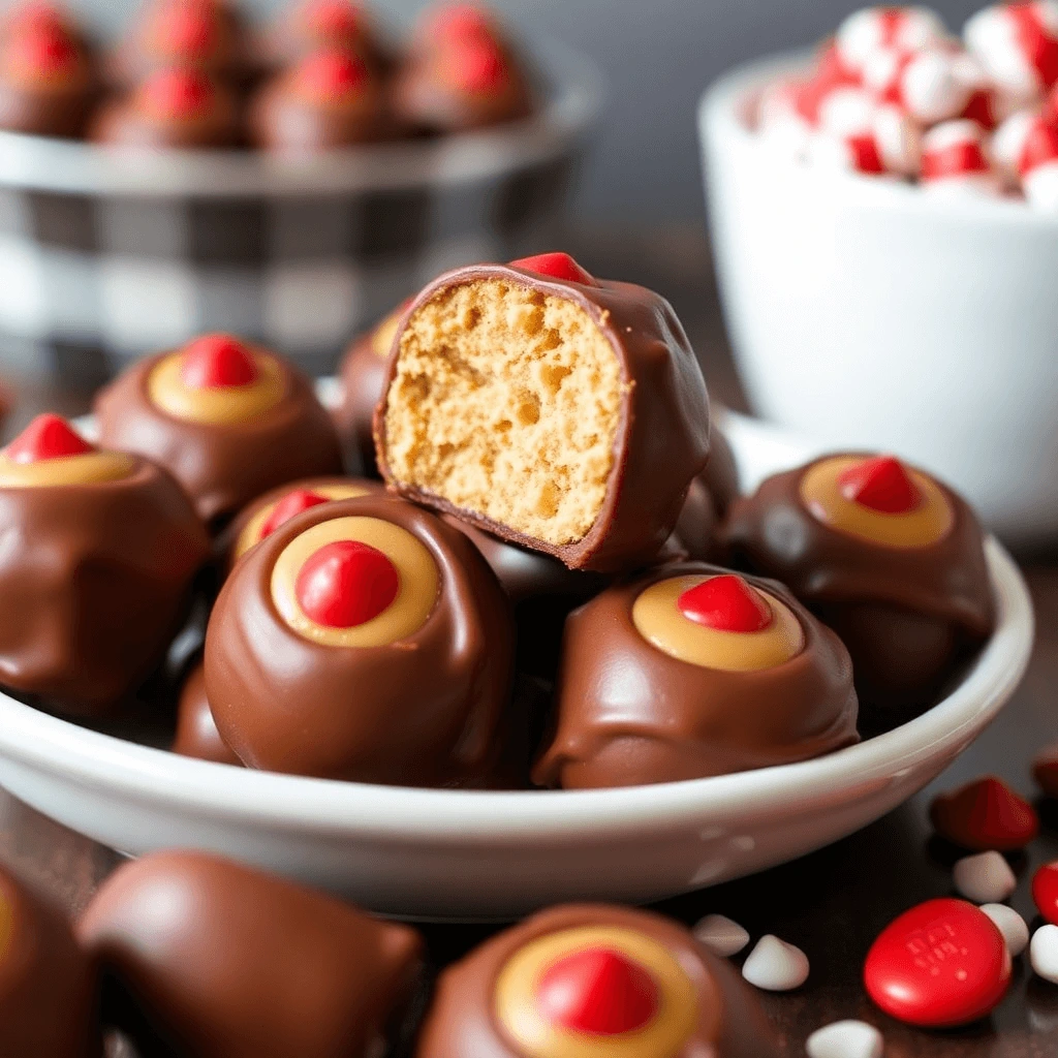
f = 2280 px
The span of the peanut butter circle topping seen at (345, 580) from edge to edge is 1.7 cm.
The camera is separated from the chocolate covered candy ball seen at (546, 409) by 24.2 cm.
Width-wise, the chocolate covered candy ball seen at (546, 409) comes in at 3.4 cm.
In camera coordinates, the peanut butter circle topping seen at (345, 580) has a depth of 22.7 cm.
